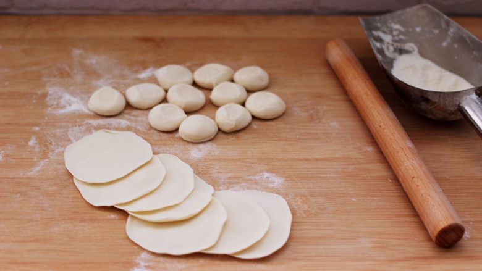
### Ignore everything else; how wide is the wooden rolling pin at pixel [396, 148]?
0.030 m, roughly.

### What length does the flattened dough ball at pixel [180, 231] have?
Estimated 0.088 m.

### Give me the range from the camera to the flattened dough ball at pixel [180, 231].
Somewhere near 0.737 m.

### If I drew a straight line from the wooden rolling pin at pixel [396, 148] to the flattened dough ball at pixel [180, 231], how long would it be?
Close to 0.238 m.

